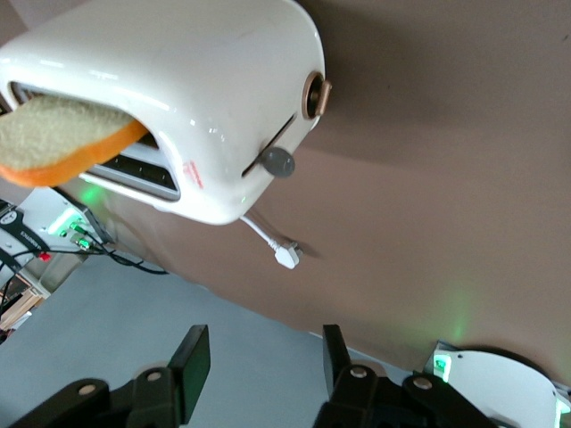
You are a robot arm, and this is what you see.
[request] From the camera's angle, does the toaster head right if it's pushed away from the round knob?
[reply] no
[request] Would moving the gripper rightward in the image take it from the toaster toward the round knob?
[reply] yes
